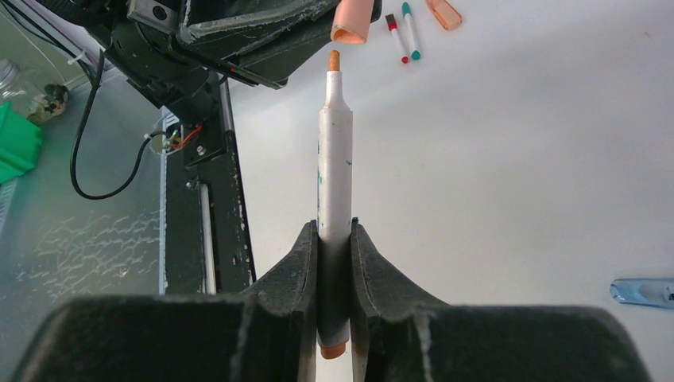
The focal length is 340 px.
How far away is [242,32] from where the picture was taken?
5.34 inches

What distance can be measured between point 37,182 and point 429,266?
0.730m

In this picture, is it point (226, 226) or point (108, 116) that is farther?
point (108, 116)

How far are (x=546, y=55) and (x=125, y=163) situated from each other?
0.650 metres

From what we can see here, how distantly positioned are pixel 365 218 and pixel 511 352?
1.189 ft

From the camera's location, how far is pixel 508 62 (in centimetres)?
43.1

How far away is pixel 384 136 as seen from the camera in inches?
17.26

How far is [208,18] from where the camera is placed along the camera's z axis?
0.492 ft

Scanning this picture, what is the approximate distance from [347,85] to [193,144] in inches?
10.07

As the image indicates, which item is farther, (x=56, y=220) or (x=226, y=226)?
(x=56, y=220)

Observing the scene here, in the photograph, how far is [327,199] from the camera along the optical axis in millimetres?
119

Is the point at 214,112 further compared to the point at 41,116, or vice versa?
the point at 41,116

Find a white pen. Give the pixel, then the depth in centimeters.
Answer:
[335, 159], 11.8 centimeters

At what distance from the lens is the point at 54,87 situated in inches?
29.01

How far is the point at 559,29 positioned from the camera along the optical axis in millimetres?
430

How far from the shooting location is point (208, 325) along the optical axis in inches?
1.28

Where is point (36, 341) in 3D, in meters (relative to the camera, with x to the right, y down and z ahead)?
(-0.028, 0.014, 0.032)

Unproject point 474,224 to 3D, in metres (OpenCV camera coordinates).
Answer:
(0.138, 0.034, 0.351)
